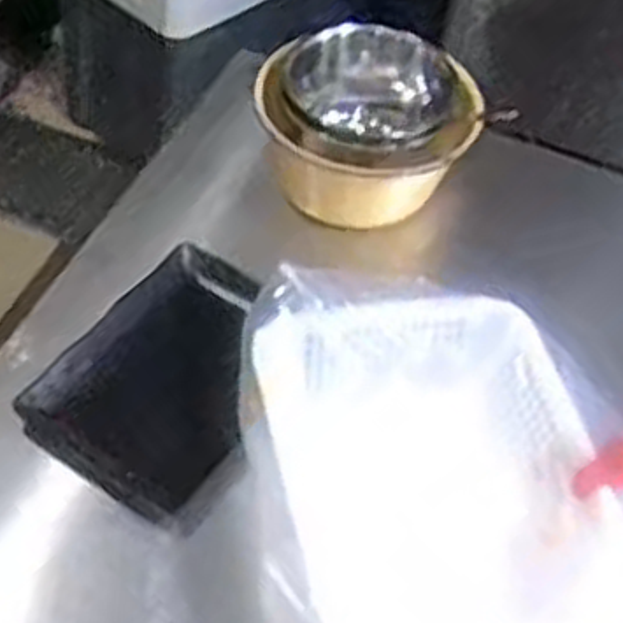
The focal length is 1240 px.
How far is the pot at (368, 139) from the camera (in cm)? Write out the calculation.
Edges: (257, 118), (487, 118)
Physical size ≈ 22.3 cm
Apparent size = 487 - 257 = 230 px
Distance from the camera = focal length · physical size / apparent size = 1240 · 22.3 / 230 = 120.2 cm
